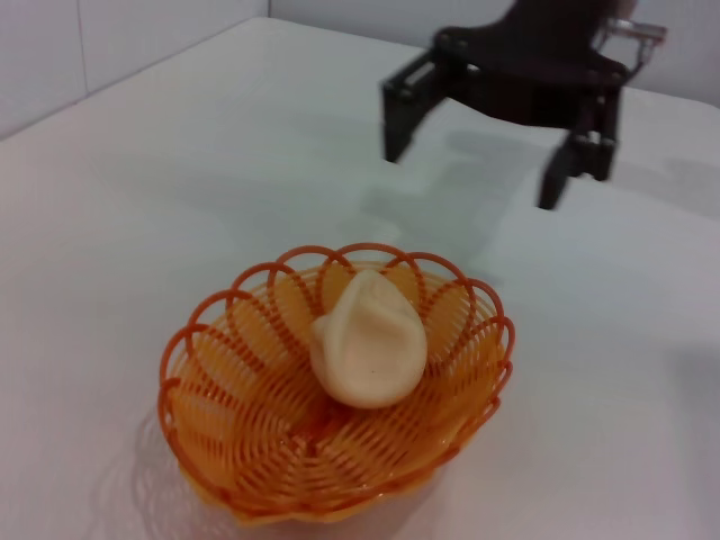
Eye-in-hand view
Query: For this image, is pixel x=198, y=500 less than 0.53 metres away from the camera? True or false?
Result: true
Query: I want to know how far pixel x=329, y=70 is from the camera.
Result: approximately 0.771 metres
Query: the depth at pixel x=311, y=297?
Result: approximately 0.348 metres
